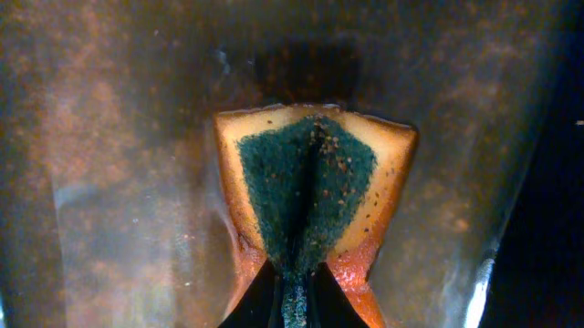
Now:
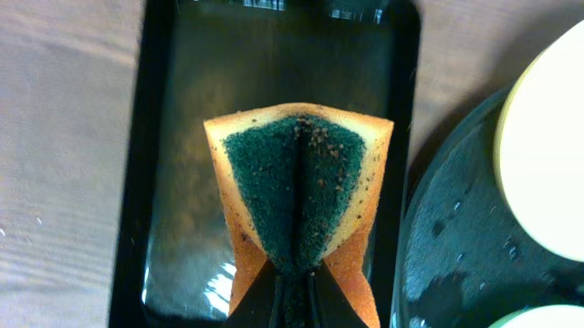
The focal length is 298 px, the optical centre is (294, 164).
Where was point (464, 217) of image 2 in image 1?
out of view
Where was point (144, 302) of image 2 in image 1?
out of view
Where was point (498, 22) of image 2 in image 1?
out of view
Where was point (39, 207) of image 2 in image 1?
out of view
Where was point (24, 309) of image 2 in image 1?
out of view
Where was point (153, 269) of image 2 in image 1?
out of view
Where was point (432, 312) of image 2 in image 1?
out of view
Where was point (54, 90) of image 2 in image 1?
out of view
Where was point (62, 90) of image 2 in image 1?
out of view
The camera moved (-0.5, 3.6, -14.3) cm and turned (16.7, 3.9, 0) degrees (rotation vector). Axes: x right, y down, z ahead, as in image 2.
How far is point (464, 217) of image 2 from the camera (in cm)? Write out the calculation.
Same point in image 1: out of view, so can't triangulate
Estimated depth ~ 24.1 cm
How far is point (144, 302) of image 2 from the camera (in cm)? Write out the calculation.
Same point in image 1: out of view, so can't triangulate
Estimated depth ~ 22.3 cm
